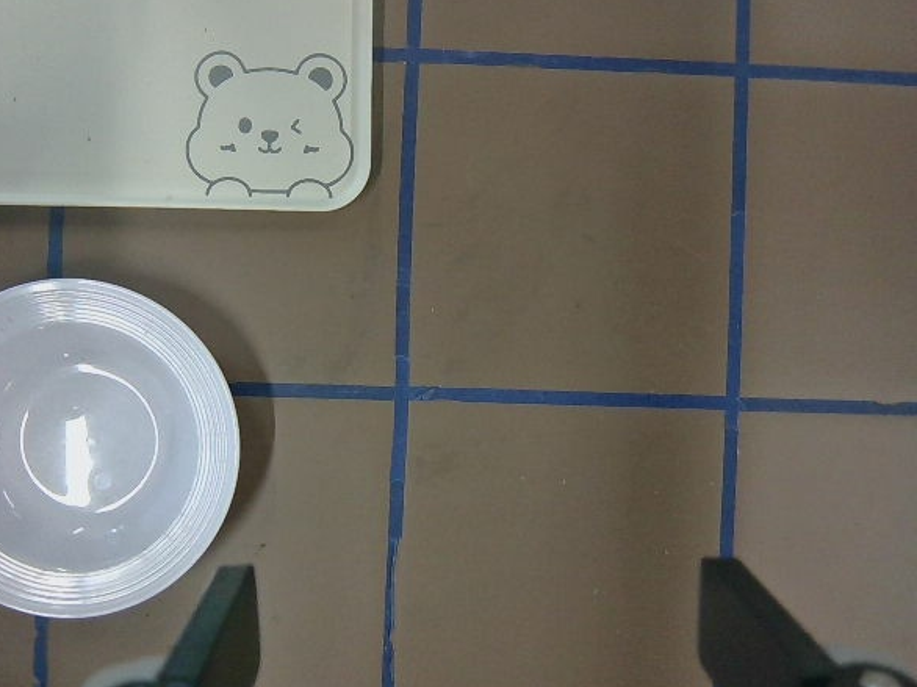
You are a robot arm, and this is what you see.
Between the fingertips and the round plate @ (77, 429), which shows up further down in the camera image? The fingertips
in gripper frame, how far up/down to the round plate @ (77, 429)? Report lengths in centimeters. 5.3 down
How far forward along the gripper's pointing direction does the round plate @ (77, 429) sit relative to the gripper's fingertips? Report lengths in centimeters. 34.1
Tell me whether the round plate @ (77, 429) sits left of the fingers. Yes
